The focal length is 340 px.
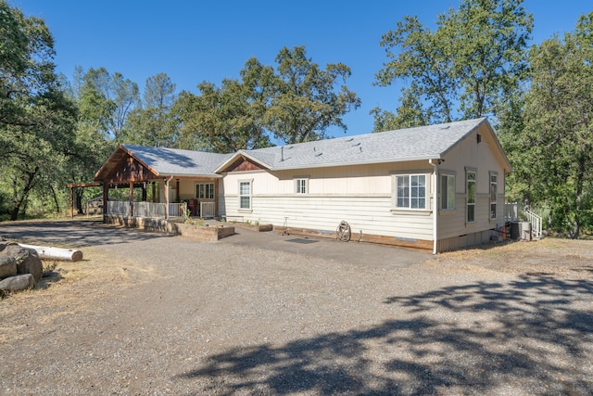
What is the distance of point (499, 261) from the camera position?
1024 centimetres

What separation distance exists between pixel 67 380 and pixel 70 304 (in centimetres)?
295

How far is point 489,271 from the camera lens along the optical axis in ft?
29.0

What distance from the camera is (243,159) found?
18172 millimetres

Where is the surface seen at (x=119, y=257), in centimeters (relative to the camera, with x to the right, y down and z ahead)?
(-546, 183, 1037)

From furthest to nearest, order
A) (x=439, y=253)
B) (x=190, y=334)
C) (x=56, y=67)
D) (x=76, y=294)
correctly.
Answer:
(x=56, y=67) → (x=439, y=253) → (x=76, y=294) → (x=190, y=334)

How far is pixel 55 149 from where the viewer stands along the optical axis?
21.7m

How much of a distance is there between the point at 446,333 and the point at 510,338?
0.82 m

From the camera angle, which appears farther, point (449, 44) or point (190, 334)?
point (449, 44)

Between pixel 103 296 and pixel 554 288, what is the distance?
917 cm

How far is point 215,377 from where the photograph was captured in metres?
3.51

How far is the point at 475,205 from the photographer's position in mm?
13586

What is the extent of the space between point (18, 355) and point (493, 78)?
28.4 meters

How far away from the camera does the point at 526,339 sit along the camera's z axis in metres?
4.48

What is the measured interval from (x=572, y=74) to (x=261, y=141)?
24.0 m

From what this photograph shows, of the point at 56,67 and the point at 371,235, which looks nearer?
the point at 371,235

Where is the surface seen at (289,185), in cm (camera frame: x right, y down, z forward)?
(-33, -57, 1594)

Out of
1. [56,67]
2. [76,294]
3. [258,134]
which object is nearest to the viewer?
[76,294]

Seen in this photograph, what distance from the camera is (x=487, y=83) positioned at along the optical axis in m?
23.9

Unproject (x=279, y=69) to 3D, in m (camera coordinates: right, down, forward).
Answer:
(-1.71, -12.88, 33.53)

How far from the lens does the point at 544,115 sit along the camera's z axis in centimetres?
1903

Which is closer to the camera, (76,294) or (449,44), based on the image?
(76,294)

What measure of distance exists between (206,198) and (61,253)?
11.4m
